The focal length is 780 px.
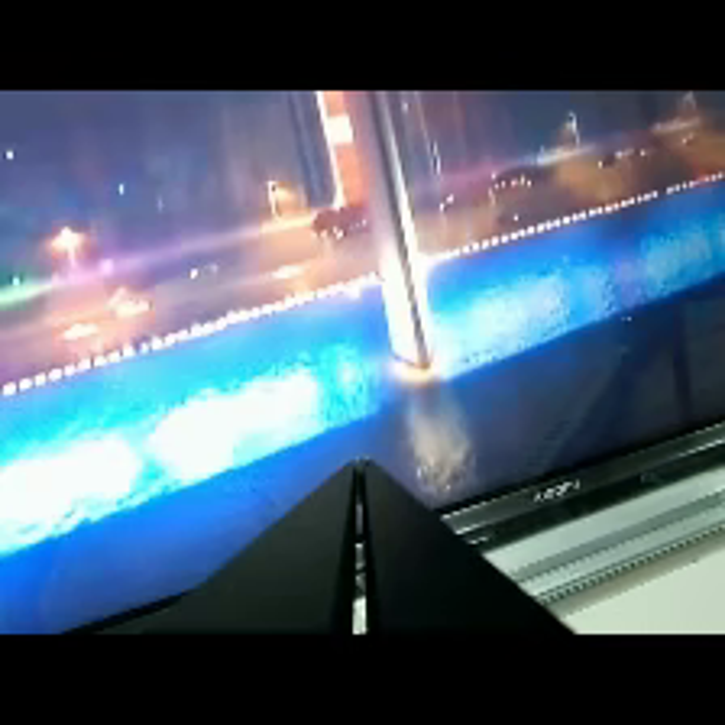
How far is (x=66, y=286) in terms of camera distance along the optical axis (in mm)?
304

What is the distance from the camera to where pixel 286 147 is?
0.330 metres

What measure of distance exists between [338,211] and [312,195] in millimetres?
14

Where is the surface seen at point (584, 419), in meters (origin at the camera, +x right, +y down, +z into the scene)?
(0.129, 0.023, 0.408)

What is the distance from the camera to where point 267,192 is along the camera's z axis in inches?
12.96

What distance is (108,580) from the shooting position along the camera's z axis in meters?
0.325

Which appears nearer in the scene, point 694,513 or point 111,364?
point 111,364

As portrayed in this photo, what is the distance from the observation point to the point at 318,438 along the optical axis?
13.84 inches

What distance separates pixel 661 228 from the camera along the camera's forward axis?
0.411 meters

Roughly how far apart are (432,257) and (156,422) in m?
0.146

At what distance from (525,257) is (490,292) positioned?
1.04 inches

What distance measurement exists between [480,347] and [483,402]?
2.7cm

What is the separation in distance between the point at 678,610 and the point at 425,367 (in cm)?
21.3

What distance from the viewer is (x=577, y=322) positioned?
1.307 ft

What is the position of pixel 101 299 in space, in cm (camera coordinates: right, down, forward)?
(-9.4, -3.0, 30.9)

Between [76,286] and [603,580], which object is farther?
[603,580]

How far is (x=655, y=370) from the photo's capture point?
0.422 metres

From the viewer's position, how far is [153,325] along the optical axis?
31.8 cm

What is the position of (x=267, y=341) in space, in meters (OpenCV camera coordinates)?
(-0.031, -0.015, 0.337)

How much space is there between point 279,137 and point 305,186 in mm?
23
